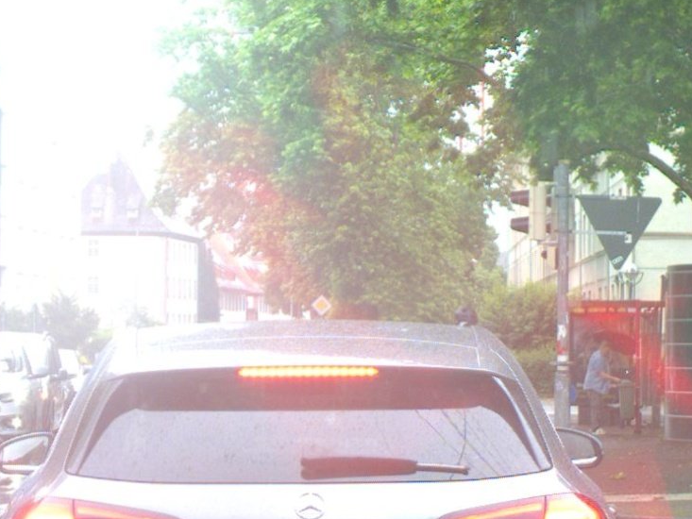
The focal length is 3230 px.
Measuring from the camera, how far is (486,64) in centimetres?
5898

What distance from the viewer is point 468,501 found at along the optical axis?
7923 mm

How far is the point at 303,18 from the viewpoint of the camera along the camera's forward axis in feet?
201

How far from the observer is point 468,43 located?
56.8m

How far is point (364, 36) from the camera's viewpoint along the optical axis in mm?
57193

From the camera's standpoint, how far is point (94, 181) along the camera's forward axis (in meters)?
7.82

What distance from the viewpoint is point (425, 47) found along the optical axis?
201ft

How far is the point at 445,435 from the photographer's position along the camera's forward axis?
7898 mm

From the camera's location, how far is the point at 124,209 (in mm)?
7967
